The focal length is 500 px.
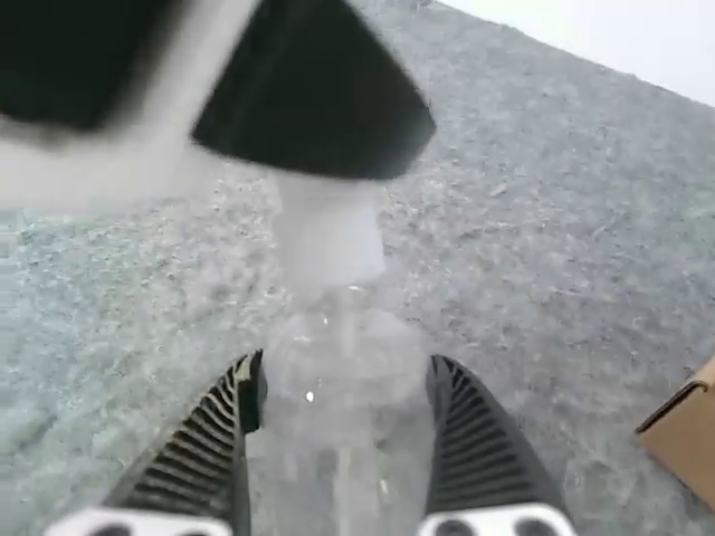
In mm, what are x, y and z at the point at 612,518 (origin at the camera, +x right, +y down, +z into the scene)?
(93, 95, 192)

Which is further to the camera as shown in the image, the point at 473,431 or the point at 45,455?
the point at 45,455

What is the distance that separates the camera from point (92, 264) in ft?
0.867

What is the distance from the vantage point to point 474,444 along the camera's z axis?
95mm

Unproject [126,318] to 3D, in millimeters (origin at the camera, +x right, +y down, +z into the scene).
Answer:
(-116, 24, 245)

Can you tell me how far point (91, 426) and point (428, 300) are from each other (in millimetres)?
161

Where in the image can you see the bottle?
(334,434)

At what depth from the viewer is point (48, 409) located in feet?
0.723

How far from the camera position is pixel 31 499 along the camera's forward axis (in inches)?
7.82

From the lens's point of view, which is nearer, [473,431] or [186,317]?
[473,431]

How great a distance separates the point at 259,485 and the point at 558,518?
0.131 metres

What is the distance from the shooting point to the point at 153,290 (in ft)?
0.830

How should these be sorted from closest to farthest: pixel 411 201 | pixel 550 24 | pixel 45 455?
1. pixel 45 455
2. pixel 411 201
3. pixel 550 24

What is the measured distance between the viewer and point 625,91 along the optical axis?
1.164ft

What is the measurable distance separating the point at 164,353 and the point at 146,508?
0.536 feet

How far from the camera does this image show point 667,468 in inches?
7.90

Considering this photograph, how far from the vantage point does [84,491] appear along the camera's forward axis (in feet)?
0.656
